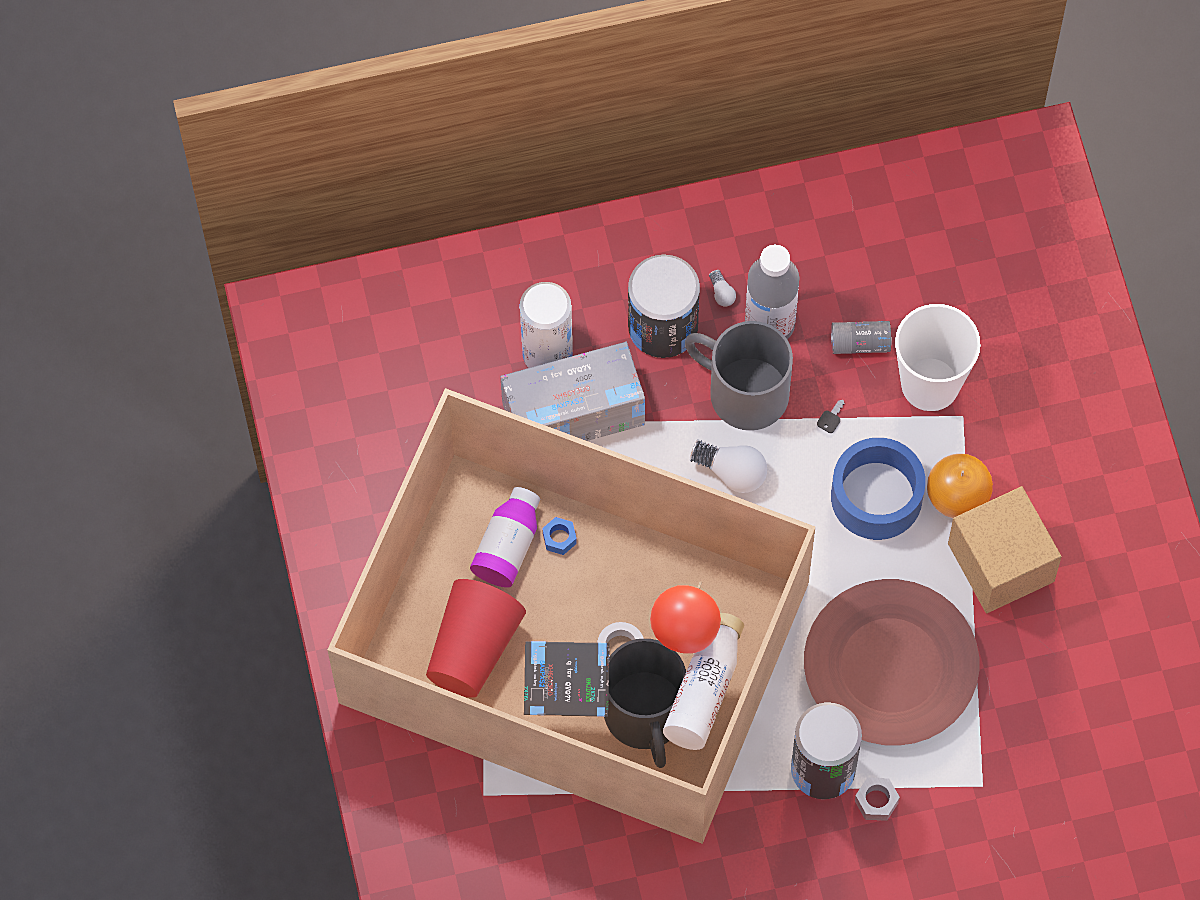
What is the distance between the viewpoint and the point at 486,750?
13.714 ft

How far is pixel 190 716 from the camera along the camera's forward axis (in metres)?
5.06

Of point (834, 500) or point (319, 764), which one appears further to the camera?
point (319, 764)

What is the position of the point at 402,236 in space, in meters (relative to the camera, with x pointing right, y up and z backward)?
(-0.219, 0.237, -4.596)

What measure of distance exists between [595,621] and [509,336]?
333 mm

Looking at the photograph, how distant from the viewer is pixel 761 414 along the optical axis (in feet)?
14.13

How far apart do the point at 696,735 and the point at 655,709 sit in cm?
15.7

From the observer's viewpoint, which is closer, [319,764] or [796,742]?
[796,742]

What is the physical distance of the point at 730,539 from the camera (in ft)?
13.90

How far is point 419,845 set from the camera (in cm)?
418.1

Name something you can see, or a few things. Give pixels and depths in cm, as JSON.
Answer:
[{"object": "bulb", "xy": [722, 289], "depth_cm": 437.9}, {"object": "cup", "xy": [472, 636], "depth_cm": 418.1}]

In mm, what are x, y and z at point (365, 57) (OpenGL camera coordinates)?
(-305, 511, -5388)

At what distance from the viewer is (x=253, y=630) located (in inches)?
200.79

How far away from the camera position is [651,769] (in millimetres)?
4031

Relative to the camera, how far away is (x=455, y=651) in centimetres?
417.8

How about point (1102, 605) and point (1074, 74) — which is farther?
point (1074, 74)

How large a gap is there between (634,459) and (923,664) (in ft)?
1.23

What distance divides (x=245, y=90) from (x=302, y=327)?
0.30 meters
